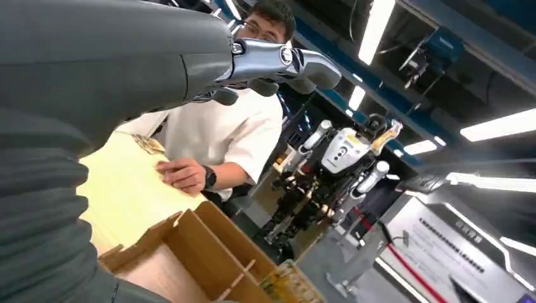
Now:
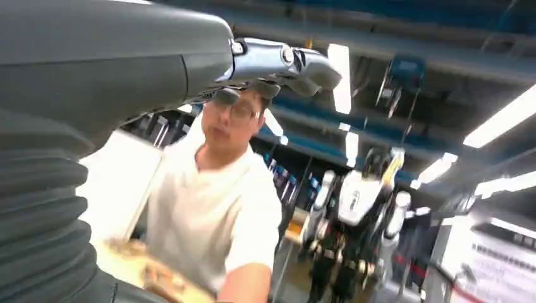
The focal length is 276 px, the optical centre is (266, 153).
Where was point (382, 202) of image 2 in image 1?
[363, 163]
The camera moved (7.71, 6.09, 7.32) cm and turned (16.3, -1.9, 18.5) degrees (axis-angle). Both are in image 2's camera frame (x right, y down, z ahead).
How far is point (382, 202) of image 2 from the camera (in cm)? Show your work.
In image 1: (363, 163)
Lens distortion: small
Without the rotation = (363, 163) rotated by (-16.3, 1.9, -18.5) degrees = (388, 208)
Disparity in x = 388 − 382 = 6 px, too small to triangulate
Depth by eye ≈ 198.8 cm
